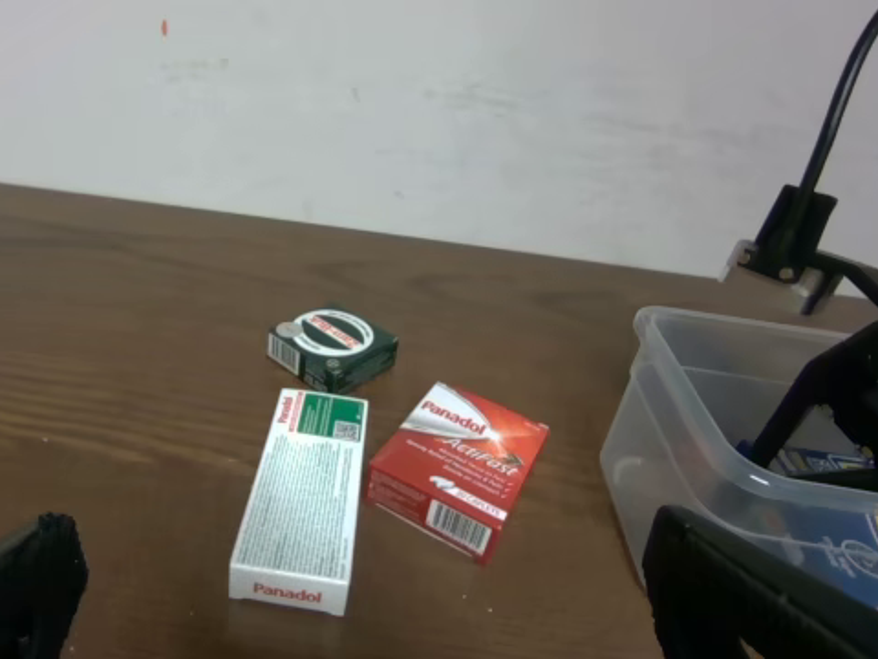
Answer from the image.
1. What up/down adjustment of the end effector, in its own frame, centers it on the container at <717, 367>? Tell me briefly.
Move the gripper 0.091 meters down.
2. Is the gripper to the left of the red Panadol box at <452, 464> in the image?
yes
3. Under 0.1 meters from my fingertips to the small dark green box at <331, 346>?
no
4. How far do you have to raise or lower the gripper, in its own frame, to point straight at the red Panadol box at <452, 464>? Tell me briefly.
Move 0.120 meters down.
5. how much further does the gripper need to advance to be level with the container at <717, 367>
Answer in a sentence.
The axial distance from the jaws to the container at <717, 367> is 0.218 meters.
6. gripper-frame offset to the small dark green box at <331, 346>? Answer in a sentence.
The gripper should go 0.012 meters to the left, 0.104 meters down and 0.267 meters forward.
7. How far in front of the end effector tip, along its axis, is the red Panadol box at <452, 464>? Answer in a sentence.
The approach-axis offset between the TCP and the red Panadol box at <452, 464> is 0.170 meters.
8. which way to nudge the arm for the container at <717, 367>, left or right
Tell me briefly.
The container at <717, 367> is positioned to the gripper's right.
